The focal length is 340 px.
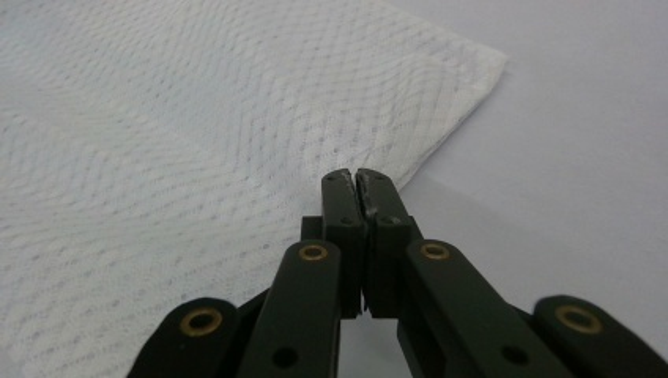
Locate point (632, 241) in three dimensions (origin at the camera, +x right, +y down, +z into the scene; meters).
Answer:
(0.096, 0.017, 0.109)

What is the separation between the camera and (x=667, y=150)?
11.9cm

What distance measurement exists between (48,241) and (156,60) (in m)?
0.096

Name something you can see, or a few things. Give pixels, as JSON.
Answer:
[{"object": "mesh", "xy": [158, 118]}]

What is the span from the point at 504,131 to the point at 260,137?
0.093m

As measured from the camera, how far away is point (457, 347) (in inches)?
1.96

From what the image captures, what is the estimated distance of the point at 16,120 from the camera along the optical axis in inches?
6.38

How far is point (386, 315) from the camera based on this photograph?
0.251 feet

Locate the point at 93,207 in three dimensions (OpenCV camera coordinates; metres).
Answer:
(-0.093, 0.007, 0.133)

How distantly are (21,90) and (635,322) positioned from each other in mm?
286

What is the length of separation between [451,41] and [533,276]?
10.4 cm

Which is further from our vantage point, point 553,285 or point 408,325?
point 553,285

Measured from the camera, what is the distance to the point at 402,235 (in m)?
0.073

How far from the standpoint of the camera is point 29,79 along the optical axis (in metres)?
0.191

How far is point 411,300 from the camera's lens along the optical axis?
69 mm

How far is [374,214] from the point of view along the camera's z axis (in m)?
0.077

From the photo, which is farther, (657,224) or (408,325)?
(657,224)

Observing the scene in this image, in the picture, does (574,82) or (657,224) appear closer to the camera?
(657,224)
